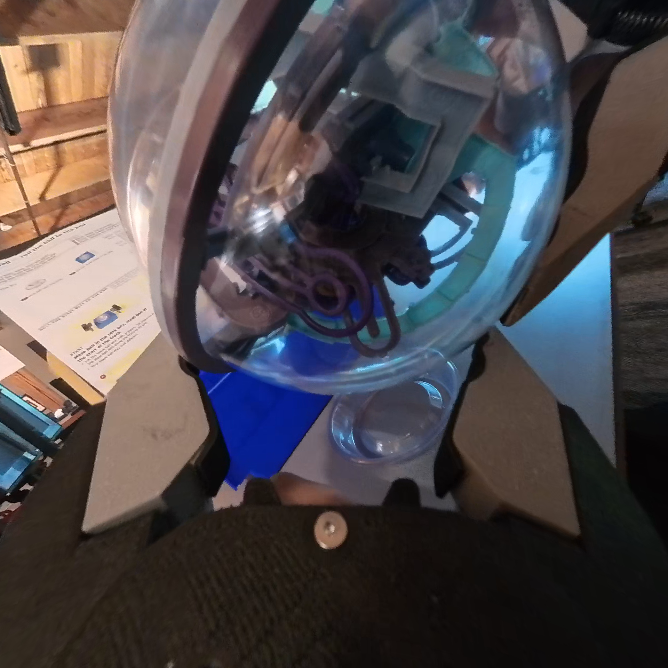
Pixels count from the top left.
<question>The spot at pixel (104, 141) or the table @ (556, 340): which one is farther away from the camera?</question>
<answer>The spot at pixel (104, 141).</answer>
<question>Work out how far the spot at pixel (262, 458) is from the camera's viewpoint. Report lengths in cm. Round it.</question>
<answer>Approx. 25 cm.</answer>
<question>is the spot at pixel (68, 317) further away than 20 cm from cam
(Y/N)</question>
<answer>Y.</answer>
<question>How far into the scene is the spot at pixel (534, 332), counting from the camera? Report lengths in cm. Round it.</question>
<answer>Approx. 22 cm.</answer>
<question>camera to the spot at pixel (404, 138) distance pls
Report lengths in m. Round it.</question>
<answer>Approx. 0.06 m.</answer>
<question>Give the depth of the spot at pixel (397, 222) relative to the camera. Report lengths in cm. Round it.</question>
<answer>Approx. 7 cm.</answer>
